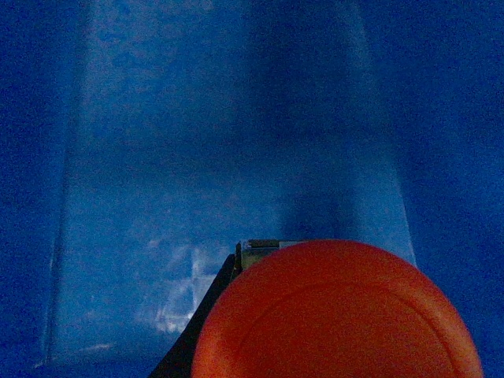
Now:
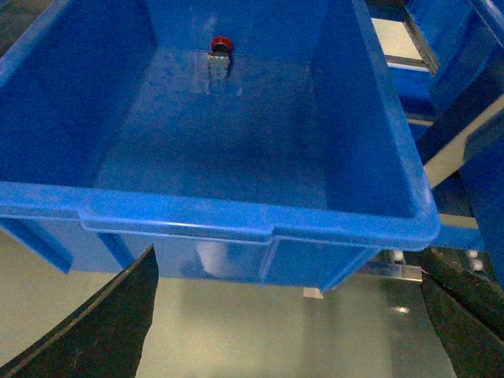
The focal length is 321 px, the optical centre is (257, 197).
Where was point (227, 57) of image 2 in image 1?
out of view
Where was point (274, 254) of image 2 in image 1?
out of view
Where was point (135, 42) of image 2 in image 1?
out of view
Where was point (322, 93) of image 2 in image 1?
[377, 5]
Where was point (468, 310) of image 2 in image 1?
on the gripper
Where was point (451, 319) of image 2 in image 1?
on the gripper
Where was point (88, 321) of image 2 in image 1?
on the gripper
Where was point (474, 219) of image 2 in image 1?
out of view
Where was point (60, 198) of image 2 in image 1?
out of view
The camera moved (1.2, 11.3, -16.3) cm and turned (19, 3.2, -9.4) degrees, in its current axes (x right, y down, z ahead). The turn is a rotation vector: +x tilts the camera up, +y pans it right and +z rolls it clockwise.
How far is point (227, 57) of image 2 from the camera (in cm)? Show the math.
In image 1: out of view, so can't triangulate
Depth by eye ≈ 54.9 cm
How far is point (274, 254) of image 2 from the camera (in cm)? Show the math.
In image 1: out of view, so can't triangulate
Depth by eye ≈ 25.6 cm
